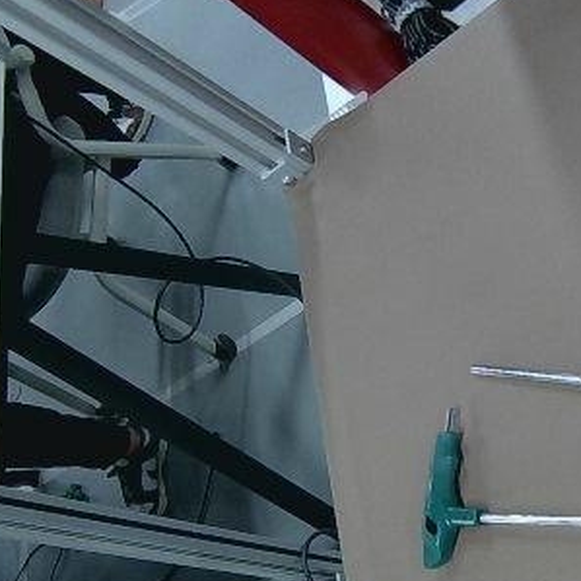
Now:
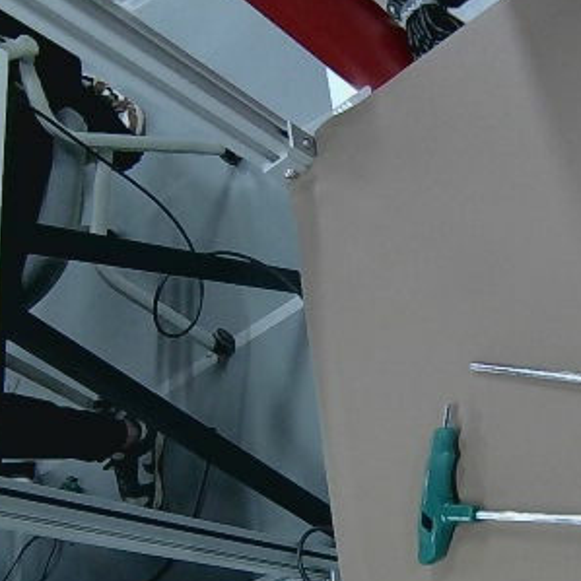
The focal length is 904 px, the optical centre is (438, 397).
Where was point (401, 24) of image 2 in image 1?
[395, 28]
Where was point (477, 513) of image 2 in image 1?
[481, 517]
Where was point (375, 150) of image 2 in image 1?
[373, 155]
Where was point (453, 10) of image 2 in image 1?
[448, 13]
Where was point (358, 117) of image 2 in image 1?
[355, 122]
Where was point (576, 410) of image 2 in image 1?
[577, 412]
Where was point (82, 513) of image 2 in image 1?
[87, 521]
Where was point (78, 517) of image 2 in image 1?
[83, 525]
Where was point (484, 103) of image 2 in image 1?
[480, 107]
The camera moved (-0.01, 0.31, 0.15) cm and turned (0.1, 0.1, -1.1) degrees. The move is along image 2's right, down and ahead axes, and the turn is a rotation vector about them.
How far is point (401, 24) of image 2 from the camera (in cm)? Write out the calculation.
Same point in image 1: (395, 28)
Lens distortion: small
Corrected for the turn = (395, 28) rotated by (-0.1, -0.1, 1.1) degrees = (401, 29)
Shift in y = 29 - 24 = 5 px, too small to triangulate
Estimated depth ≈ 77.2 cm
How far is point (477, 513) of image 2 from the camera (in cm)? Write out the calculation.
Same point in image 1: (481, 517)
Lens distortion: small
Corrected for the turn = (481, 517) rotated by (-0.1, -0.1, 1.1) degrees = (477, 519)
Shift in y = 519 - 513 = 6 px, too small to triangulate
Estimated depth ≈ 52.5 cm
